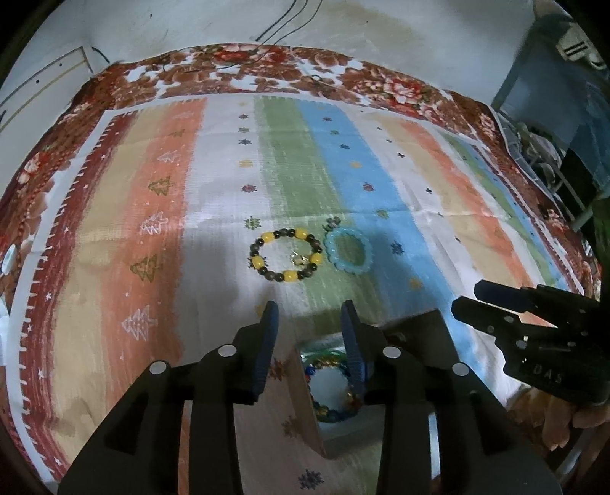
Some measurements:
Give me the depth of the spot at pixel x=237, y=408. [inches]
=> 6.6 in
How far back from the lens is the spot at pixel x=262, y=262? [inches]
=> 10.0 in
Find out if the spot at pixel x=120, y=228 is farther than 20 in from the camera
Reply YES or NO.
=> NO
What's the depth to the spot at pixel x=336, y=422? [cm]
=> 17.7 cm
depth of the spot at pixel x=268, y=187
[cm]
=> 32.5 cm
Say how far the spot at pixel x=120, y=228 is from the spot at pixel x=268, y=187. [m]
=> 0.221 m
